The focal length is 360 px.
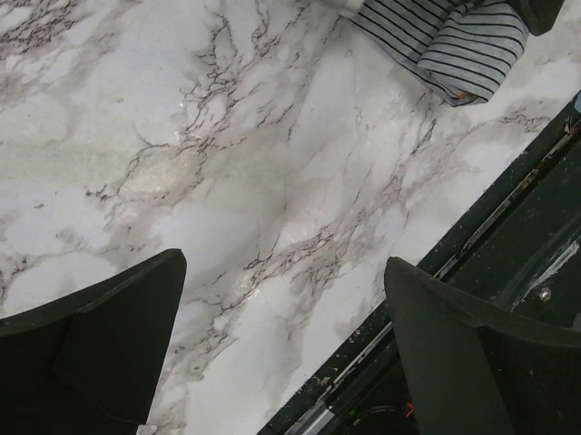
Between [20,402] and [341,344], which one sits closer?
[20,402]

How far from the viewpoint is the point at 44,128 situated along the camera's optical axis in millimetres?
227

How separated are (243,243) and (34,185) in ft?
0.472

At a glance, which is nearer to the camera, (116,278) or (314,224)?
(116,278)

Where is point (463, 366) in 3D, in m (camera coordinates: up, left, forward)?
(-0.033, -0.039, 0.080)

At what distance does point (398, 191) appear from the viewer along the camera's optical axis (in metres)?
0.268

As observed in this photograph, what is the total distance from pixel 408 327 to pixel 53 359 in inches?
3.89

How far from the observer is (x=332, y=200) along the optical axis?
10.36 inches

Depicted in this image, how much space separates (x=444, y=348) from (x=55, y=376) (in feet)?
0.289

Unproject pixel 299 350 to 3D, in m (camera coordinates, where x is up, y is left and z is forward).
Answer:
(-0.104, -0.005, 0.286)

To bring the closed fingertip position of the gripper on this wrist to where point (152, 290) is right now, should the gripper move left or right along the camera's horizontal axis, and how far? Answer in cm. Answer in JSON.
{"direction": "left", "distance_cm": 4.0}

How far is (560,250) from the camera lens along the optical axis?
29.6cm

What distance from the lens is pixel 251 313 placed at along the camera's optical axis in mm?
274

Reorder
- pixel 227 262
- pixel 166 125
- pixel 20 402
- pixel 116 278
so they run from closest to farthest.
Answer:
pixel 20 402
pixel 116 278
pixel 166 125
pixel 227 262

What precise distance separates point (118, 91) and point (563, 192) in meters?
0.345

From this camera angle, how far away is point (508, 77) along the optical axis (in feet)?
0.853

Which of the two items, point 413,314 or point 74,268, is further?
point 74,268

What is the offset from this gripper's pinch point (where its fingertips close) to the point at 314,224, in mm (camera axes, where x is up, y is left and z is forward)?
(17, -23, 116)

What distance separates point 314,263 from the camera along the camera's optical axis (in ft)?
0.892

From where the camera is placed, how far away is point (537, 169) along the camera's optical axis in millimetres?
283

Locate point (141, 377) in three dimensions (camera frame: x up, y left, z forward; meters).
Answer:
(-0.048, 0.047, 0.109)

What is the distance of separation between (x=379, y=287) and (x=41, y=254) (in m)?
0.249

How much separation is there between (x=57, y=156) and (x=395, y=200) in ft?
0.779

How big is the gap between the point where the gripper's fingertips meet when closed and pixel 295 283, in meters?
0.128

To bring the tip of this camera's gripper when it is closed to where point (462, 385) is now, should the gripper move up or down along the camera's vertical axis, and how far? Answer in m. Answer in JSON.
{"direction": "down", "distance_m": 0.018}

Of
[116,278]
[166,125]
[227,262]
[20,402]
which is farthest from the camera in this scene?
[227,262]

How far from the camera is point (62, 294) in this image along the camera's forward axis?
252 millimetres
